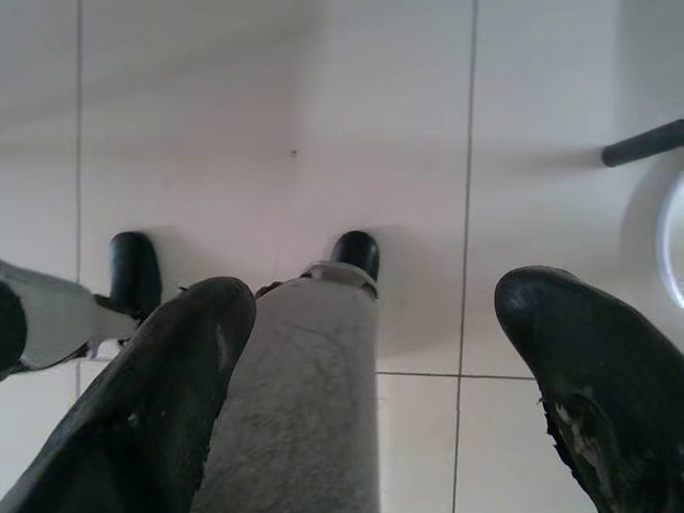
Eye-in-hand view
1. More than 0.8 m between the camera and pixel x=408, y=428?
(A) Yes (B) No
B
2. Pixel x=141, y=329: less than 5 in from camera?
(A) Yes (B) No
A
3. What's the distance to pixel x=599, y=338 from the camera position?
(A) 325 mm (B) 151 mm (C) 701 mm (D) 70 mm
D
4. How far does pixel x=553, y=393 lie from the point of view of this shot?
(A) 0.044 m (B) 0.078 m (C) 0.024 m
B
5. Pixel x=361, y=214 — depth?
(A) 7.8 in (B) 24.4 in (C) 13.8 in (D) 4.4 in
B
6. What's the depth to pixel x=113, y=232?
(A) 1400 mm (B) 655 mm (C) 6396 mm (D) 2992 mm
B
